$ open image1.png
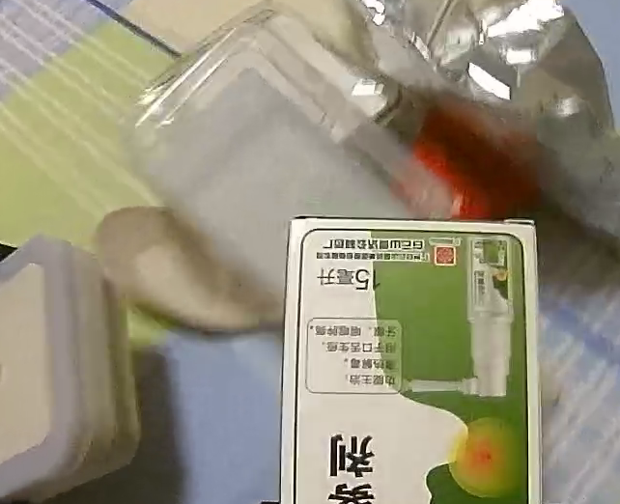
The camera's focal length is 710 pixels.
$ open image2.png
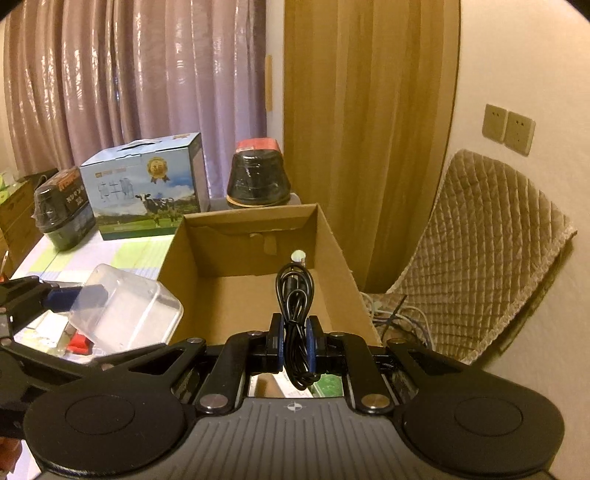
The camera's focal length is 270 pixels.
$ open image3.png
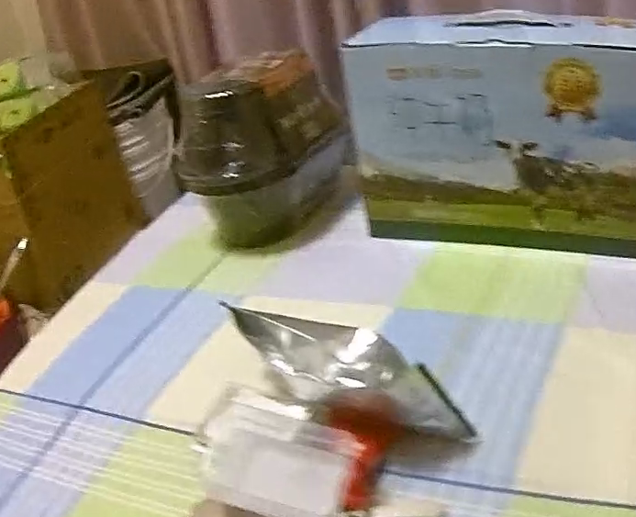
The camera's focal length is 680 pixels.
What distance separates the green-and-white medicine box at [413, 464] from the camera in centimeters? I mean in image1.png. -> 13.0
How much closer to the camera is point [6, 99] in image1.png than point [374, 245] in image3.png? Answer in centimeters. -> 38.7
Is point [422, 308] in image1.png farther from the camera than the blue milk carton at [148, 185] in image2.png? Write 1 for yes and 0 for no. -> 0
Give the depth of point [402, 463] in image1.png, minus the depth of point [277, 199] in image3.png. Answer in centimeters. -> -57.3
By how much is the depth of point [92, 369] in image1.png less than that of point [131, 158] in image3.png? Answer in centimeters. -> 149.4
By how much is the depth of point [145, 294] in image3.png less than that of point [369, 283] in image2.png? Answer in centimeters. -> 32.6
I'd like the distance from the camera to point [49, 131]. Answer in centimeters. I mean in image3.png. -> 134.7
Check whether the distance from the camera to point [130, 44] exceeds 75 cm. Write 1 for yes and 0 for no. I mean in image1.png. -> 0
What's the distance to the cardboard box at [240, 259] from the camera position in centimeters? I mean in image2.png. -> 46.3
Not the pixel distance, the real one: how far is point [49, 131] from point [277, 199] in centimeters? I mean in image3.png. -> 85.5
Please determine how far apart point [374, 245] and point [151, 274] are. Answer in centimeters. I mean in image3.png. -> 24.1
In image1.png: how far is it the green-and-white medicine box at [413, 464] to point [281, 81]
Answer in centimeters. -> 15.6
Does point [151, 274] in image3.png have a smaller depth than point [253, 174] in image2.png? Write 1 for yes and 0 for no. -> 0
